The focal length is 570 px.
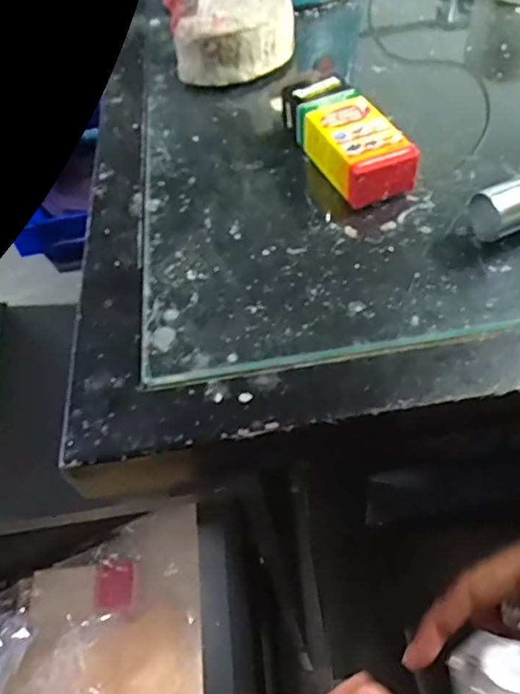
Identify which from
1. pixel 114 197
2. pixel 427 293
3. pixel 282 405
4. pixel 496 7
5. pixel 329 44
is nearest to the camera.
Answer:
pixel 282 405

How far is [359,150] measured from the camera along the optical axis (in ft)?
1.001

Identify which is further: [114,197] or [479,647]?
[114,197]

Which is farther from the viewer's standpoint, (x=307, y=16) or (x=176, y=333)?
(x=307, y=16)

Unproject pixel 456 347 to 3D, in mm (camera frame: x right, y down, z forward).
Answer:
(90, 0, 253)

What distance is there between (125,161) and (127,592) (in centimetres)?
35.7

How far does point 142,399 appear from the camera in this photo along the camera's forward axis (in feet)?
0.841

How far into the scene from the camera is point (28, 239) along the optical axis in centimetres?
56.8

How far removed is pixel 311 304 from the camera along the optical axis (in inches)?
10.96

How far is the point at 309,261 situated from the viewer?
0.295 metres

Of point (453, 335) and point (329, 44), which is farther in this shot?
point (329, 44)

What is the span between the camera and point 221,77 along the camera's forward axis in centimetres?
40.4

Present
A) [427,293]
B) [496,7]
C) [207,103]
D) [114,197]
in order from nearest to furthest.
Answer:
[427,293] → [114,197] → [207,103] → [496,7]

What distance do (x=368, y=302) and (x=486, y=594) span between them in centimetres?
15.3

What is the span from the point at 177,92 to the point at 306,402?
0.278 meters

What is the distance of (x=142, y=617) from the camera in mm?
491

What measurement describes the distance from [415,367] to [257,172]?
16.7cm

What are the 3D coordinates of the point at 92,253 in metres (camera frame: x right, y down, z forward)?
(-0.093, -0.052, 0.323)

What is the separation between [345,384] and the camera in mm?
246

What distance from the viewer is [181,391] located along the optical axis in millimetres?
256

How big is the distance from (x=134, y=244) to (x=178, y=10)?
0.702 ft

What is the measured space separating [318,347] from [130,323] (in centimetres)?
9.5

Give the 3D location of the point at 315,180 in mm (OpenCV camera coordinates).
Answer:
(33, -98, 335)
